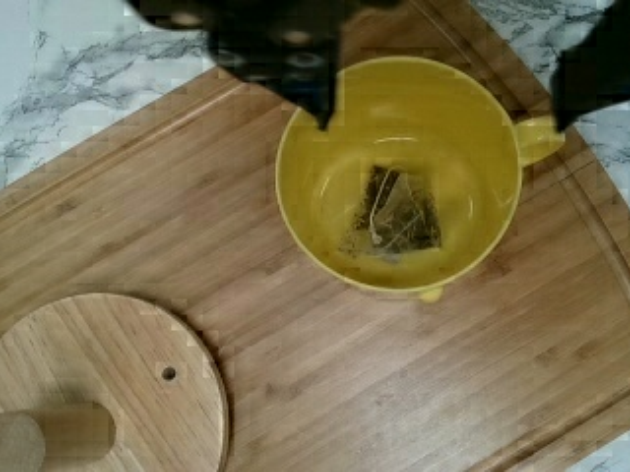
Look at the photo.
1. which one is more distant the yellow cup at x=483, y=177 or the spot at x=152, y=183
the spot at x=152, y=183
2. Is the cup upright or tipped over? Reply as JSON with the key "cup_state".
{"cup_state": "upright"}
3. What distance separates the spot at x=117, y=435 from the camera?
313mm
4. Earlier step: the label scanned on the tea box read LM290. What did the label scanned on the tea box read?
LM290
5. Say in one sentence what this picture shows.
A yellow cup with a tea bag in it sits on a wooden board, with a round wooden object nearby and dark gripper fingers at the top.
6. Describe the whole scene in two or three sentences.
The camera looks down on a wooden board lying on a white marbled surface with grey veins. A yellow cup holding a tea bag stands on the board, and a round wooden piece with a peg is at the lower left. Dark gripper fingers reach in from the top of the view.
